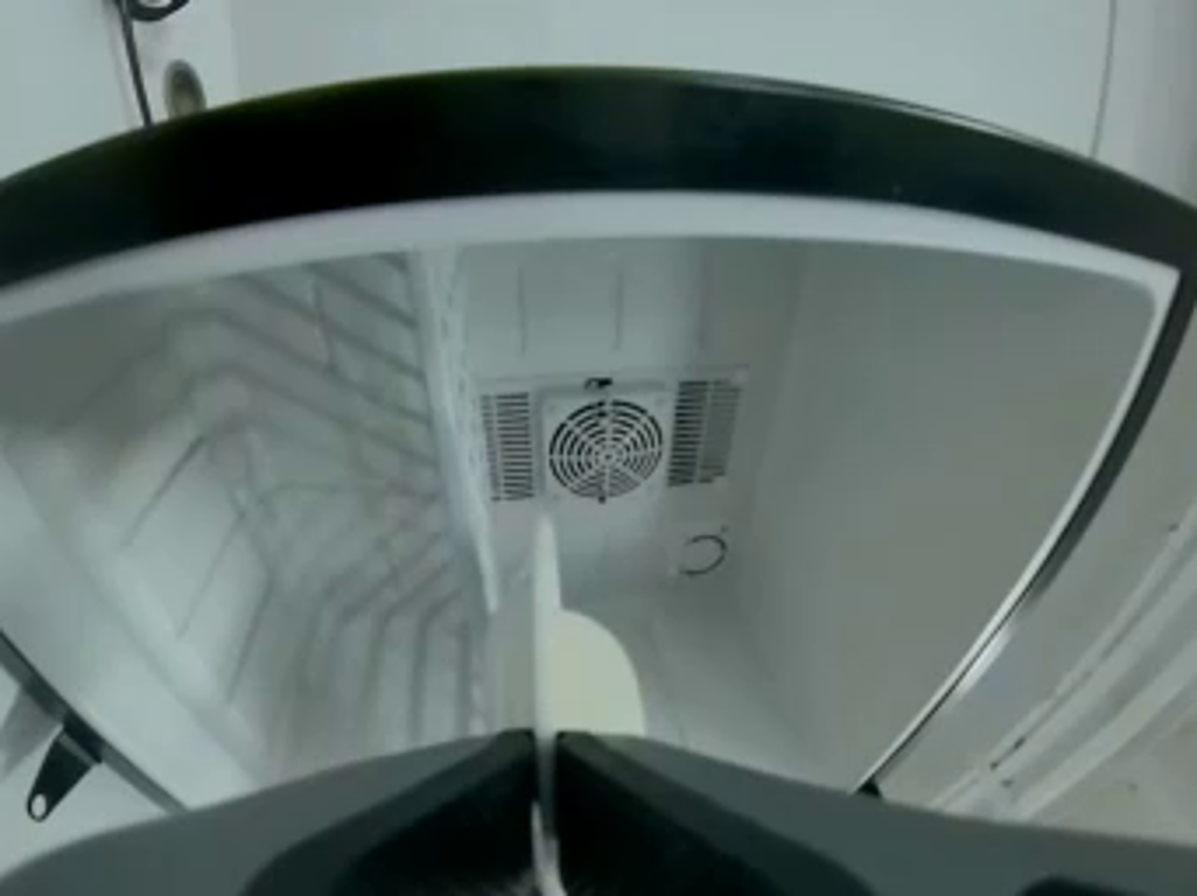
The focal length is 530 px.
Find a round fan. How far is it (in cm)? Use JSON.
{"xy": [614, 439], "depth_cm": 35.4}
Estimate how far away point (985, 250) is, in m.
0.098
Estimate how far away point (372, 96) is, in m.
0.073
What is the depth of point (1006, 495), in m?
0.186
